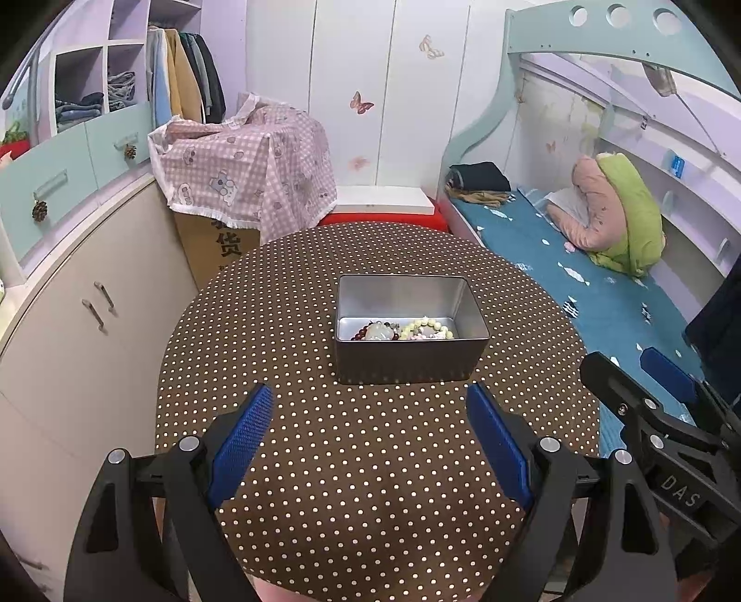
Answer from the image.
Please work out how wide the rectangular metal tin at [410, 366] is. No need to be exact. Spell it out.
one hundred seventeen millimetres

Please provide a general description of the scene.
The photo shows a bedroom with a round, dark brown table covered in white dots, on which a metal container holds beaded jewellery. A bed with blue bedding and pink and green pillows lies to the right, while pale cabinets and shelves of clothing stand to the left. Black gripper parts with blue pads are visible in the foreground.

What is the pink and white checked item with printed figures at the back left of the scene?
It is a piece of checked fabric draped over something beside a cardboard box.

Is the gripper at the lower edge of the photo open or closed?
It is open.

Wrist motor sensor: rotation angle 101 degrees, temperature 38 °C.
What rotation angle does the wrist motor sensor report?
101 degrees

